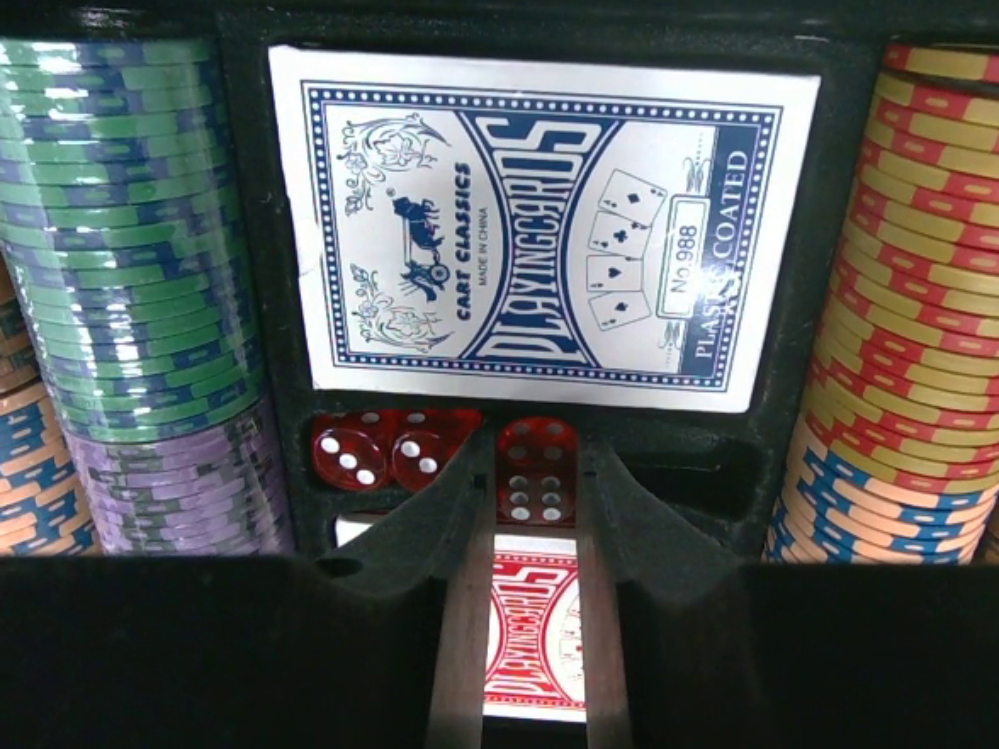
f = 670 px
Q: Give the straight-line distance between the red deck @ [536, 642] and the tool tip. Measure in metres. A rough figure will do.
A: 0.06 metres.
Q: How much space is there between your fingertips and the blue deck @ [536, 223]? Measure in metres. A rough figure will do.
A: 0.05 metres.
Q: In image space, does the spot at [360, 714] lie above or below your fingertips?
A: Below.
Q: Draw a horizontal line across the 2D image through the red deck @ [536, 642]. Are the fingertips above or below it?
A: Above.
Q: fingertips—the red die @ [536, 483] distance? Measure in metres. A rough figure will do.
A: 0.01 metres.
